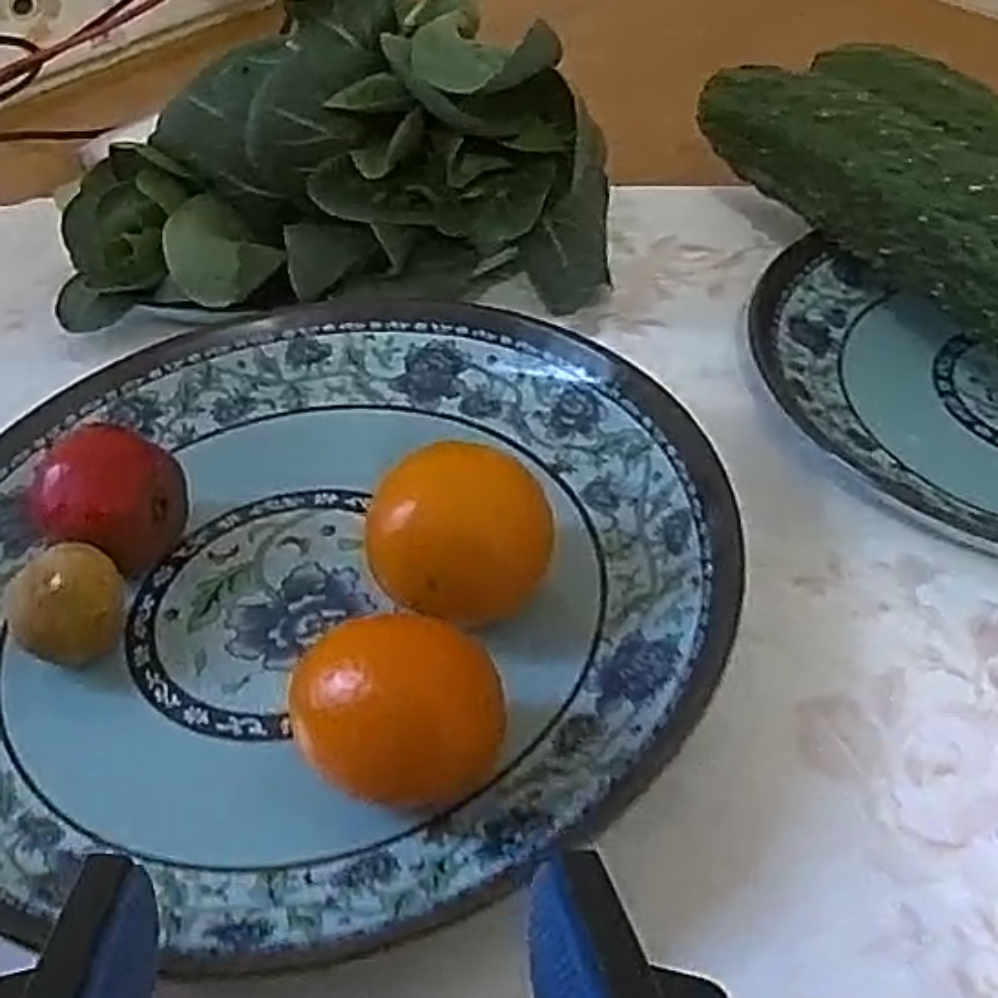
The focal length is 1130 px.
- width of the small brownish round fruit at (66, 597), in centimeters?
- Around 2.4 centimeters
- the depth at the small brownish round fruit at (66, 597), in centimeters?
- Around 21.1 centimeters
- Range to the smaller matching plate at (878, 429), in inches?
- Around 9.0 inches
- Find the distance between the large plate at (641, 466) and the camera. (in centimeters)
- Around 22.2 centimeters
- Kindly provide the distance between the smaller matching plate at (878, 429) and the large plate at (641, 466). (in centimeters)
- Around 5.9 centimeters
